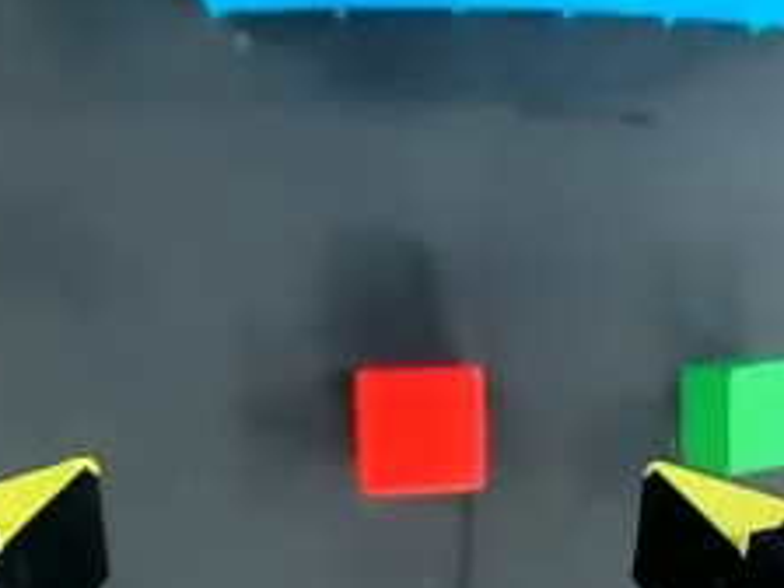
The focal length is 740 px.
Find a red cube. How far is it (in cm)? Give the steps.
Position in the image: (421, 414)
Opposite edges: (358, 430), (484, 430)
Size in the image = 484 − 358 = 126 px
Physical size ≈ 3.0 cm
Depth = focal length × physical size / size in the image = 740 × 3.0 / 126 = 17.6 cm
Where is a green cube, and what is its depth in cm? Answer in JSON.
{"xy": [747, 411], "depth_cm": 17.3}
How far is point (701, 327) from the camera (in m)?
0.21
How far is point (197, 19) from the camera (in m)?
0.21
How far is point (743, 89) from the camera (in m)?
0.22
